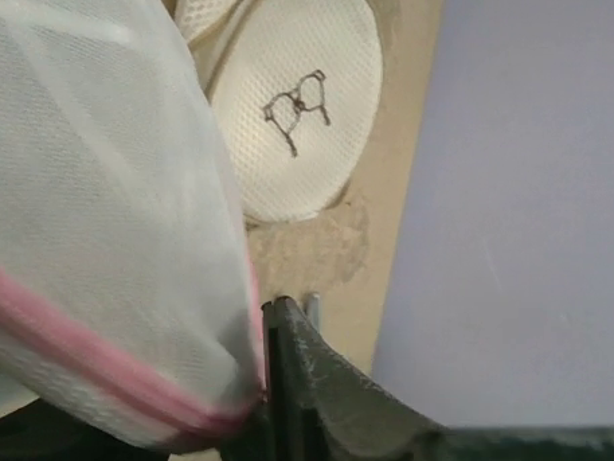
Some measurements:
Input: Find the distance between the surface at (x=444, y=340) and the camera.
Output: about 0.634 m
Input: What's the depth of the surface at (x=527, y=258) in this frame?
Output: about 0.595 m
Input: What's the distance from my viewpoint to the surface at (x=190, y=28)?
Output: about 0.274 m
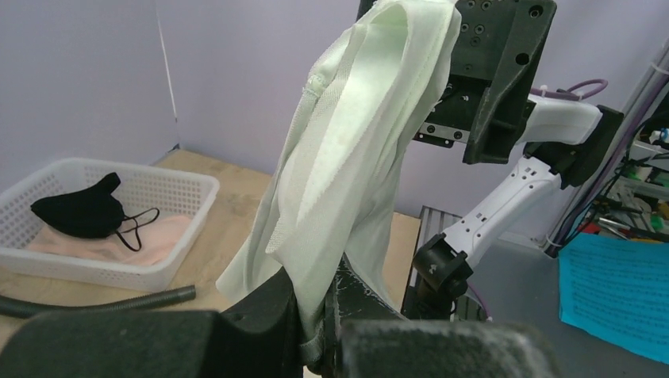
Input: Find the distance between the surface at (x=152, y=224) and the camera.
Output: about 0.684 m
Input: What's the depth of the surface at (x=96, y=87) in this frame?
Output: about 0.730 m
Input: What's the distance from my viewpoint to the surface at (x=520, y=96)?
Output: about 0.214 m
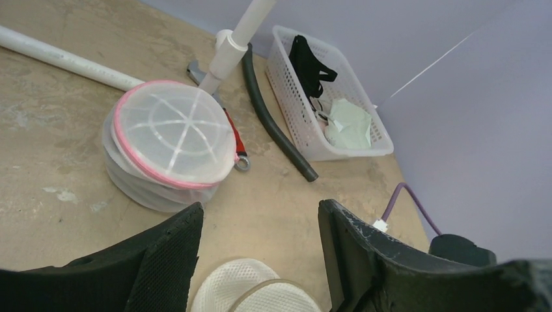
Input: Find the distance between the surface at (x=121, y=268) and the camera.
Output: about 0.070 m
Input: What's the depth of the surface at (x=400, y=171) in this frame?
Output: about 0.864 m
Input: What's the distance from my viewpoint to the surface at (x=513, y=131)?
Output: about 0.676 m
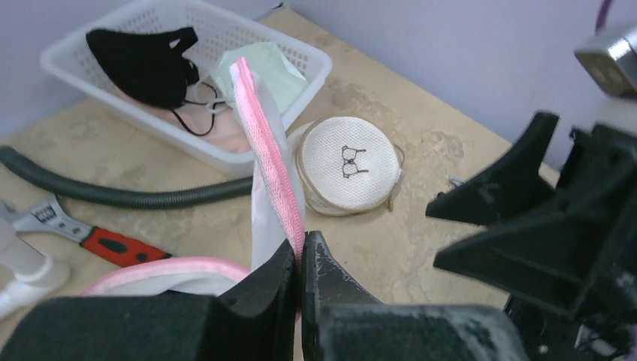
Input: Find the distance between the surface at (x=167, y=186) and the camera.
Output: about 0.464 m
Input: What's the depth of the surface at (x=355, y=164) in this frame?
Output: about 0.492 m
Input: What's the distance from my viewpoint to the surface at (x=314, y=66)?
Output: about 0.525 m
